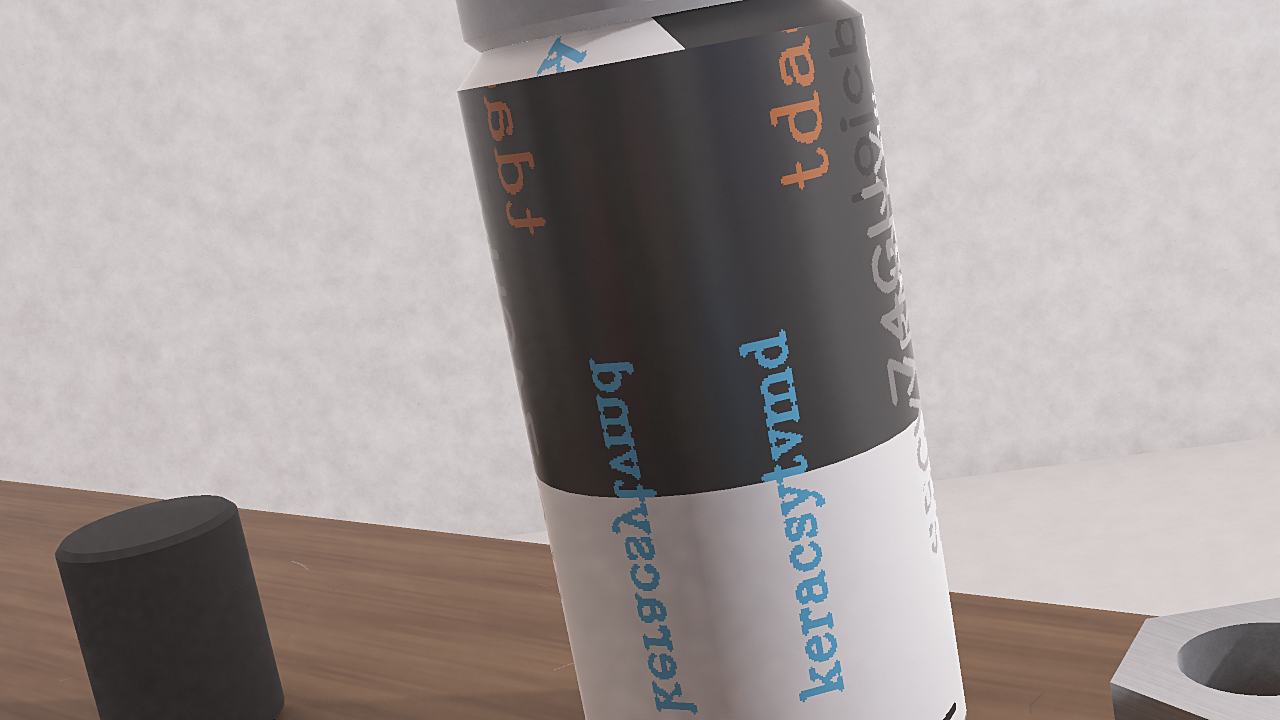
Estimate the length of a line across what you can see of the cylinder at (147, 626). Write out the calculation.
Real size ≈ 3.5 cm
Edges: (79, 644), (259, 599)
Size in pixels = √((259 - 79)² + (644 - 599)²) = 186 px
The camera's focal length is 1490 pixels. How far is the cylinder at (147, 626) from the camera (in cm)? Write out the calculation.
Distance from the camera = focal length · real size / size in pixels = 1490 · 3.5 / 186 = 28.0 cm
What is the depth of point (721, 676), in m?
0.216
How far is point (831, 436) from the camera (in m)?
0.211
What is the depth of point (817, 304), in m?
0.208
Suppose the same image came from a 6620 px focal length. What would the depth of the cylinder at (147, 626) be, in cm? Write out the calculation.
Distance from the camera = focal length · real size / size in pixels = 6620 · 3.5 / 186 = 124.6 cm
